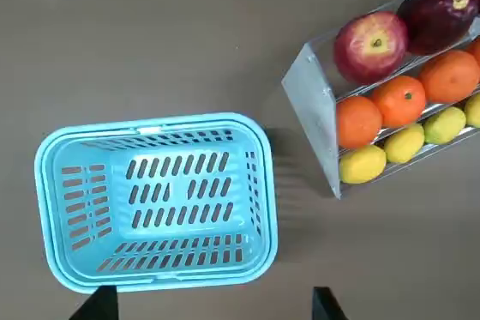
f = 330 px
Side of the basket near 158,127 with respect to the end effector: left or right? Left
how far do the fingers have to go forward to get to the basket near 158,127 0.302 m
